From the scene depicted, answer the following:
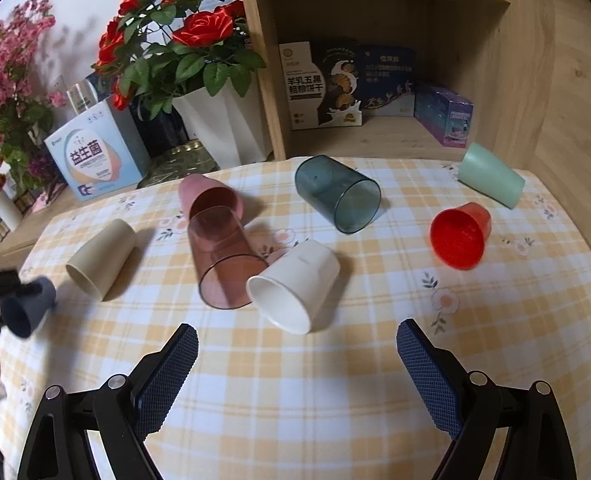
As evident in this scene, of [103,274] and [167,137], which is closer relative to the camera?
[103,274]

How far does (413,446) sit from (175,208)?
43.8 centimetres

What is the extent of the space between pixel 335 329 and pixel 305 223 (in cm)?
14.6

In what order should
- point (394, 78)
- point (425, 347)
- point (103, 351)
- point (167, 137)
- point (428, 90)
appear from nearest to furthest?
1. point (425, 347)
2. point (103, 351)
3. point (428, 90)
4. point (394, 78)
5. point (167, 137)

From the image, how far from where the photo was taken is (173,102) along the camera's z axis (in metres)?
0.352

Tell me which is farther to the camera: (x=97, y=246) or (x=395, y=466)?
(x=97, y=246)

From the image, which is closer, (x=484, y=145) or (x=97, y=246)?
(x=97, y=246)

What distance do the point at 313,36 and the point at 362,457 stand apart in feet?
2.619

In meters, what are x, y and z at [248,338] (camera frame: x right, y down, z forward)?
(-0.044, 0.090, 0.227)

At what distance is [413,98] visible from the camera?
0.579 meters

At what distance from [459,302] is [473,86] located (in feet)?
1.555

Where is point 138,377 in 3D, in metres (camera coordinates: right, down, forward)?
(-0.053, 0.045, 0.067)

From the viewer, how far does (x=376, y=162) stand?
411 millimetres

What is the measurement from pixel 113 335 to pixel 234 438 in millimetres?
189

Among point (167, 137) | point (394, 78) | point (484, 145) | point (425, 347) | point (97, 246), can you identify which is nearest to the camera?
point (425, 347)

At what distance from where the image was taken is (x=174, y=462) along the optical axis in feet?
0.469

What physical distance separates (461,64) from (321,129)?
38.4 centimetres

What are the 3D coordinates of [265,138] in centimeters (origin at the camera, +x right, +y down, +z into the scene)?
(-5.6, -19.1, 46.2)

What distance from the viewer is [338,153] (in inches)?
19.42

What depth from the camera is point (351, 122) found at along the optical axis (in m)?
0.577

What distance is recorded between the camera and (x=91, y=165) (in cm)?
49.9

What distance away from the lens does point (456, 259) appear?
247mm

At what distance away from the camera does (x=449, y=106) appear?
1.384ft
